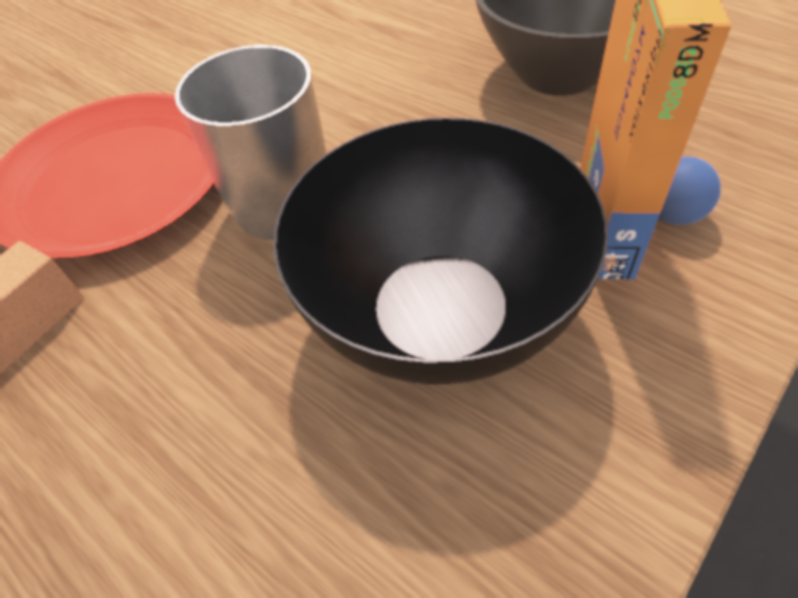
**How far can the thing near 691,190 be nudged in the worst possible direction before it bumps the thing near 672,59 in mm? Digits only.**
10

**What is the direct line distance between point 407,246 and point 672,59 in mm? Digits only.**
173

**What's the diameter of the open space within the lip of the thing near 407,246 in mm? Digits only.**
154

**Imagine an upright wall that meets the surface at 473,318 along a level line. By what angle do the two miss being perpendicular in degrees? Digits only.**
0

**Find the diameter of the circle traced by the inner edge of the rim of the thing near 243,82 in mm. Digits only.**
71

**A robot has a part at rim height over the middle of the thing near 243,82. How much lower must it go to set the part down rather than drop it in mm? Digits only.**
86

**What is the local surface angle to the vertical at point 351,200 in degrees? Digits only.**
27

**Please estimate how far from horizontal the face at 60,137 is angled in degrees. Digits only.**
37

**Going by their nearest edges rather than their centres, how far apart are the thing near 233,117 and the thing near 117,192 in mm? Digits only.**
8

